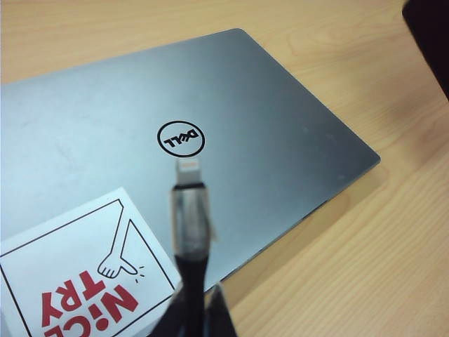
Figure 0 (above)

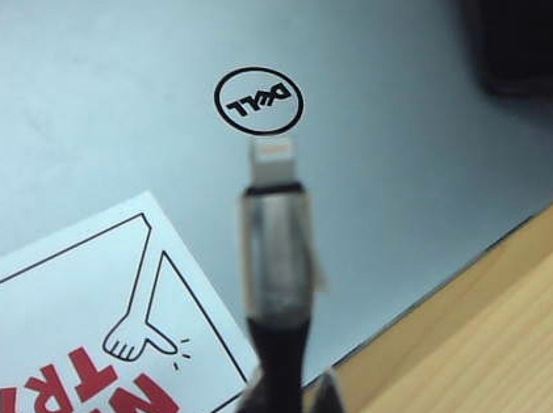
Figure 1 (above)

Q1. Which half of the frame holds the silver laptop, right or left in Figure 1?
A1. left

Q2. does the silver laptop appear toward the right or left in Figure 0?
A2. left

